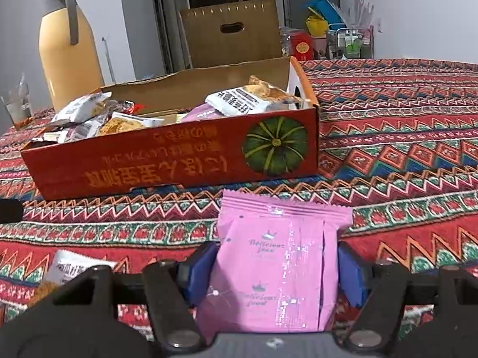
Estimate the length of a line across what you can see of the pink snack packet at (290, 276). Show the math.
True size ~ 5.3 cm
Opposite edges: (215, 261), (337, 286)
Size in the image = sqrt((337 - 215)**2 + (286 - 261)**2) = 125 px
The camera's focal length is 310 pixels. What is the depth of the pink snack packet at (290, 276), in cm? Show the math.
Distance = focal length * true size / size in the image = 310 * 5.3 / 125 = 13.1 cm
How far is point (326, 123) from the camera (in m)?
0.395
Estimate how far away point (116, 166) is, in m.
0.275
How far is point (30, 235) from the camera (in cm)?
24.5
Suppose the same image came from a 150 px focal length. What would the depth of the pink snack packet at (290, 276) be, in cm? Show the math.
Distance = focal length * true size / size in the image = 150 * 5.3 / 125 = 6.4 cm
